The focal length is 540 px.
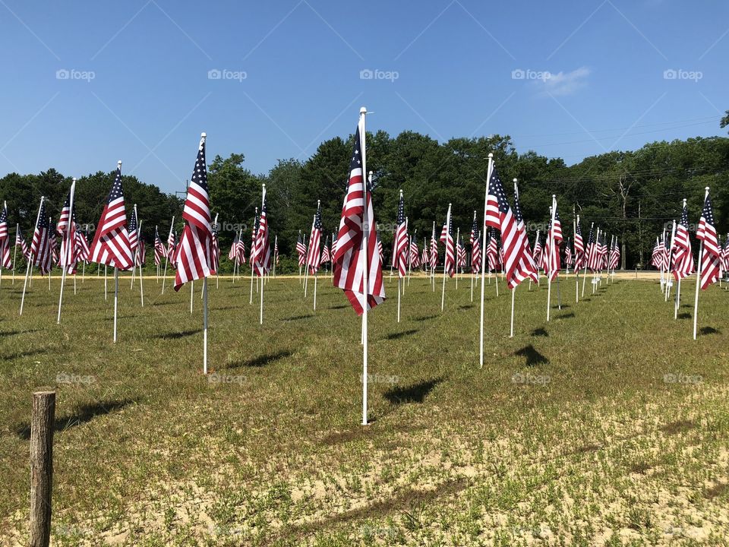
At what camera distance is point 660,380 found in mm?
12906

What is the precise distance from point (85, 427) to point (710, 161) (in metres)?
61.4

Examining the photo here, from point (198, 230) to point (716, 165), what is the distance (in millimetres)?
57921

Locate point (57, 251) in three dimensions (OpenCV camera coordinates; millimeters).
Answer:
(-36920, -2693, 65312)

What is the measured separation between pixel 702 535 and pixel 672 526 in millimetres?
295

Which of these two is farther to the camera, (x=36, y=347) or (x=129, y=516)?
(x=36, y=347)

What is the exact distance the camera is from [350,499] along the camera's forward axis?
7.15m

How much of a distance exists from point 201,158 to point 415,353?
27.0ft

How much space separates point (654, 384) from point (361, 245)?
7802 millimetres

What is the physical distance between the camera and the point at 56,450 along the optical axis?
872 centimetres

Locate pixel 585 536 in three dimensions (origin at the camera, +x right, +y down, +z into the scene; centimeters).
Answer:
(246, 293, 606)

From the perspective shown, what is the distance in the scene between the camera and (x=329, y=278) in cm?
6562

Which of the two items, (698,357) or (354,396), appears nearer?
(354,396)

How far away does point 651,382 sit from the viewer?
502 inches

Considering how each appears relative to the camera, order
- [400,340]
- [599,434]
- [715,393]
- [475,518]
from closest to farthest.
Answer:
[475,518]
[599,434]
[715,393]
[400,340]

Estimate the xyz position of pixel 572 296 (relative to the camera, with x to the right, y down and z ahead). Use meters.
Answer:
(14.58, 1.63, 38.16)

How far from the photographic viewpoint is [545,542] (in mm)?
6000

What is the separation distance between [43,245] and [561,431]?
93.5ft

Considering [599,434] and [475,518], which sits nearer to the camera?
[475,518]

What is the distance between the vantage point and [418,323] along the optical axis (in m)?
23.4

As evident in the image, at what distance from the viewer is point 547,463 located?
26.6 ft

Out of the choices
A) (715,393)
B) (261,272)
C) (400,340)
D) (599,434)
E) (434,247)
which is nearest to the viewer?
(599,434)

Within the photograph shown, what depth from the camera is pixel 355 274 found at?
10266mm
